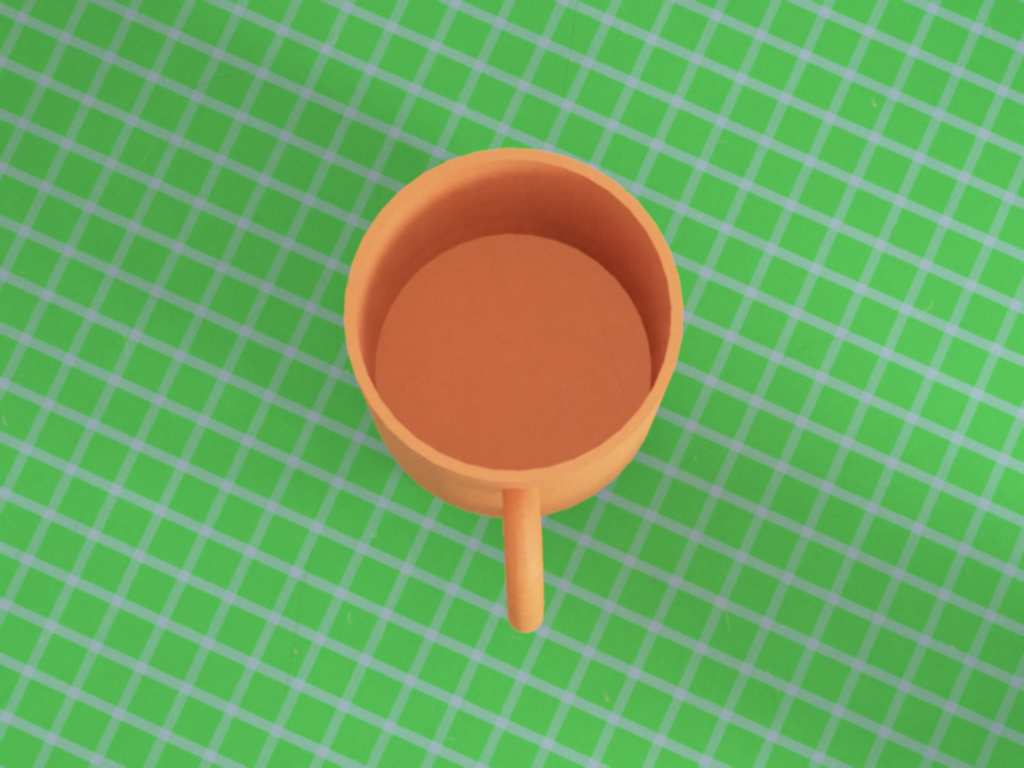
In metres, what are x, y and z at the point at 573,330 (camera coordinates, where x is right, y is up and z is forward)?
(0.018, 0.016, 0.810)

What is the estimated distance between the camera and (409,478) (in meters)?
0.808

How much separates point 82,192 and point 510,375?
0.466ft

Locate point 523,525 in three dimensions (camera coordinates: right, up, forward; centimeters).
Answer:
(0.3, -3.7, 71.2)

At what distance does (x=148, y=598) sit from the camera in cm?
80.3

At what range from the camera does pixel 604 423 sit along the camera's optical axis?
806 mm

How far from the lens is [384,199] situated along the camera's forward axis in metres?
0.819

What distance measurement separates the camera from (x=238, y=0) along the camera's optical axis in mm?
828

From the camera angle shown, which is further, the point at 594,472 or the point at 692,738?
the point at 692,738

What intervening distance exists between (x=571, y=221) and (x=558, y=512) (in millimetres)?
90

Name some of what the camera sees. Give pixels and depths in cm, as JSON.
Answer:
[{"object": "mug", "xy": [513, 339], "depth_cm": 80.9}]

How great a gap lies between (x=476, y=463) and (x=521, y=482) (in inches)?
4.10

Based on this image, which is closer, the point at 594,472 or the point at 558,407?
the point at 594,472

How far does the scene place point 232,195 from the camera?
0.819 m

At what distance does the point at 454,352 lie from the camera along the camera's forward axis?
80.9cm

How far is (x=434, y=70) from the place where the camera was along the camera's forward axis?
825 mm

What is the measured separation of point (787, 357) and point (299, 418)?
5.84 inches
